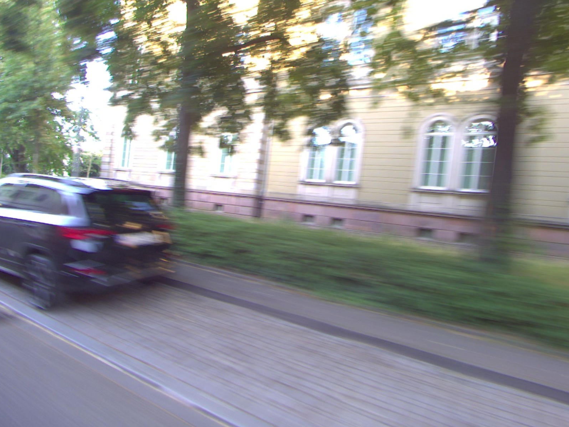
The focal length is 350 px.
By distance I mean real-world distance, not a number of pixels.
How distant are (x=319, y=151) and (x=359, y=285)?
7359mm

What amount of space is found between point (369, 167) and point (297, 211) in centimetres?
466

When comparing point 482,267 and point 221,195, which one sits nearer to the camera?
point 482,267

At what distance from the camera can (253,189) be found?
69.5ft

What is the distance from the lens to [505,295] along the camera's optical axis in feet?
14.3

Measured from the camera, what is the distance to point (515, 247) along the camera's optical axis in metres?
5.04

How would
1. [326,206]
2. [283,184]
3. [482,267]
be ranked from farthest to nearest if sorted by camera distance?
[283,184] > [326,206] > [482,267]

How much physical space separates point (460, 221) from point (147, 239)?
1491 centimetres

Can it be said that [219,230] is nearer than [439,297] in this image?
No

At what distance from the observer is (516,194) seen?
5165 mm

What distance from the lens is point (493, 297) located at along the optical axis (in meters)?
4.41

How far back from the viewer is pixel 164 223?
16.3 ft

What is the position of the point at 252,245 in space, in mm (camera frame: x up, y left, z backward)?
(-586, 604, -6626)

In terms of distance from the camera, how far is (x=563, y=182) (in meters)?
14.3

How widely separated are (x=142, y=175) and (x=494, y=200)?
25531 millimetres

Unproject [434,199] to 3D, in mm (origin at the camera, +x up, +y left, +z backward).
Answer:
(652, -7151, -16649)

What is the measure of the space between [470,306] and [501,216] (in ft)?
5.44

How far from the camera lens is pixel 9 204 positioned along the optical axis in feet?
16.3

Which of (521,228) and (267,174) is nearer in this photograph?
(521,228)

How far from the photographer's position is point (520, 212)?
517 cm

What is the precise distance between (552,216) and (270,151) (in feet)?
47.0

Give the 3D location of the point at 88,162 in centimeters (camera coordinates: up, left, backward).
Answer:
(614, 2454, -4425)

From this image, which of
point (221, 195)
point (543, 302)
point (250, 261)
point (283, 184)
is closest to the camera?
point (543, 302)
